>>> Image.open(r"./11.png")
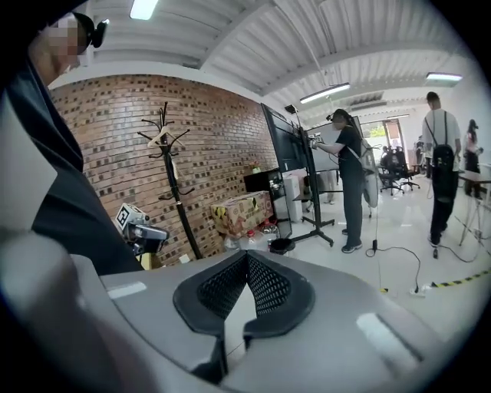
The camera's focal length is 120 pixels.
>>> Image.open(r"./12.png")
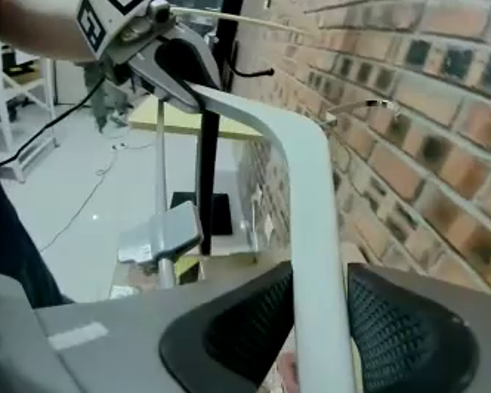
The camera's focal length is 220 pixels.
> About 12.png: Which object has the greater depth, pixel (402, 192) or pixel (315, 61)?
Pixel (315, 61).
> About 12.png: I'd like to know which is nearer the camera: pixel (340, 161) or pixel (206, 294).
Pixel (206, 294).
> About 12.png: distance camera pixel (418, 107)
23 cm.
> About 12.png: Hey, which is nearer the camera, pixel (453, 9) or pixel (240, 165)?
Pixel (453, 9).
